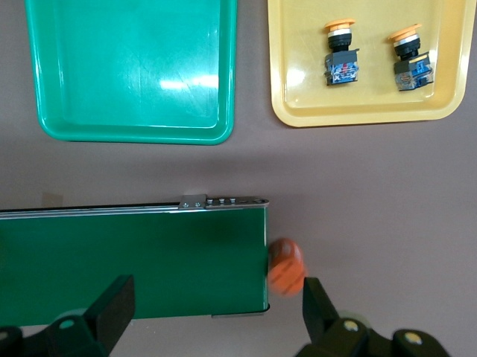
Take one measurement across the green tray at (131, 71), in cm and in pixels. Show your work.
Actual size ≈ 25.0 cm
Opposite edges: (33, 72), (234, 72)
Size in the image = 234 - 33 = 201 px
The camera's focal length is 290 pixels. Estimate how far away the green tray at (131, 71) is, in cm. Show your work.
Depth = focal length × actual size / size in the image = 290 × 25.0 / 201 = 36.1 cm
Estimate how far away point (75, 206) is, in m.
0.420
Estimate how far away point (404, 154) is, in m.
0.428
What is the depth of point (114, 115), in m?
0.394
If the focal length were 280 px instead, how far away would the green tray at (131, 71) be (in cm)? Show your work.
Depth = focal length × actual size / size in the image = 280 × 25.0 / 201 = 34.8 cm
